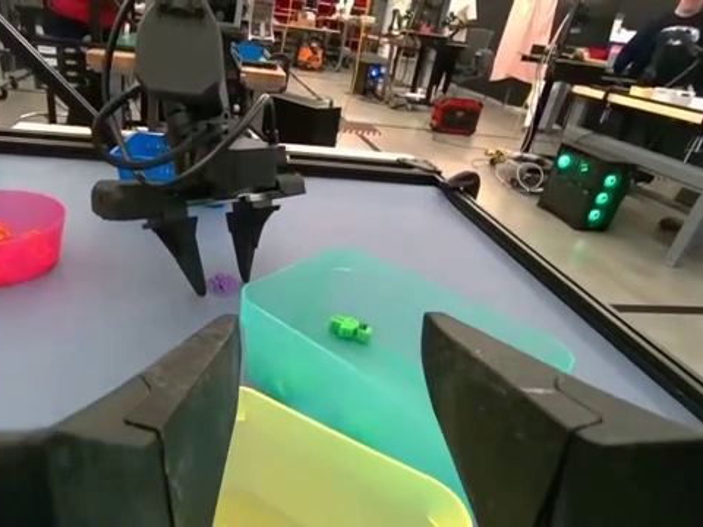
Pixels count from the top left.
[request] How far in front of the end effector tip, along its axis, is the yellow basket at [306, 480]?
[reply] 3.3 inches
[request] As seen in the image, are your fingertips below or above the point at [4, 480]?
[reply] above
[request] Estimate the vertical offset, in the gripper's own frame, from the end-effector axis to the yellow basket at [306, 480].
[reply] 4.9 inches down
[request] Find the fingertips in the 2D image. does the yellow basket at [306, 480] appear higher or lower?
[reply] lower
